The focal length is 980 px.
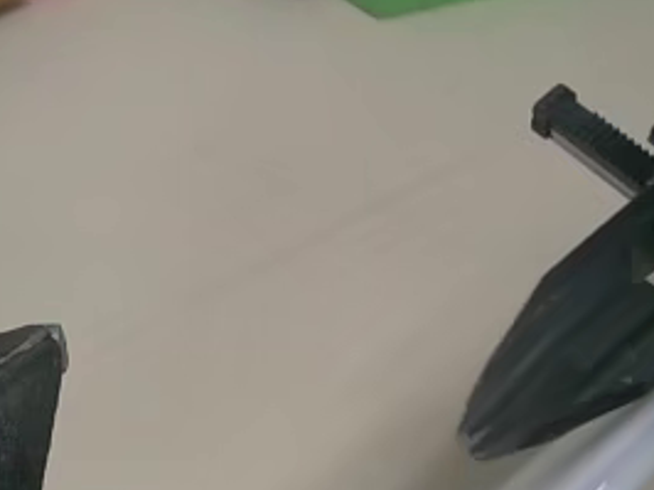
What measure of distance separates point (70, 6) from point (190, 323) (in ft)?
1.05

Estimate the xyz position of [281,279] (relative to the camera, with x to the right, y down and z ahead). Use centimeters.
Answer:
(-1.8, 1.4, 39.1)

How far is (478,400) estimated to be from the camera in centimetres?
19.4

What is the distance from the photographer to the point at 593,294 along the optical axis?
19.7 cm

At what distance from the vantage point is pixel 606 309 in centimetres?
19.4

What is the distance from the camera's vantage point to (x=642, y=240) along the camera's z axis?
0.20 m

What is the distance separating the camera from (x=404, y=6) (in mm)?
646

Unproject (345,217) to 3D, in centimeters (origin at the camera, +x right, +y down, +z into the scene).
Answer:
(0.8, -1.2, 43.2)

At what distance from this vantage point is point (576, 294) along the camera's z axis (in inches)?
7.79

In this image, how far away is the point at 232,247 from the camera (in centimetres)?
40.5

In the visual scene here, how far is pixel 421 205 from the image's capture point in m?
0.45

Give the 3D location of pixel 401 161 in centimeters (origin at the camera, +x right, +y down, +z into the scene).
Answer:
(3.7, -4.1, 48.0)

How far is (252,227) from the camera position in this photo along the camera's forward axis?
41.9 cm
